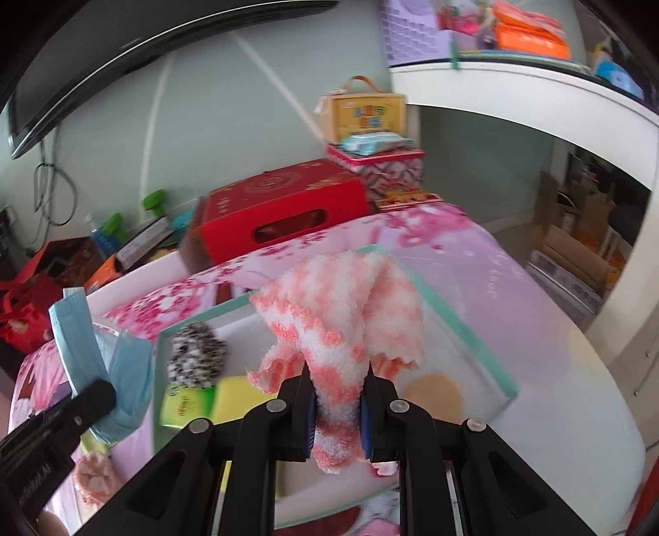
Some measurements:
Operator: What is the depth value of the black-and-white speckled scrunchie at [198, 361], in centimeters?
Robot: 18.7 centimeters.
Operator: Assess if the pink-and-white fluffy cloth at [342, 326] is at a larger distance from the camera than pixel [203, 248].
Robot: No.
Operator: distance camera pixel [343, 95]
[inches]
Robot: 18.8 inches.
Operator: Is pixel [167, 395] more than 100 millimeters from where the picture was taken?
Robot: Yes.
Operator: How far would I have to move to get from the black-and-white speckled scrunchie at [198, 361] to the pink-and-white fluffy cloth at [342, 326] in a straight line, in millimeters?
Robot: 155 millimeters.
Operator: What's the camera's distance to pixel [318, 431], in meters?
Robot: 0.095 meters.
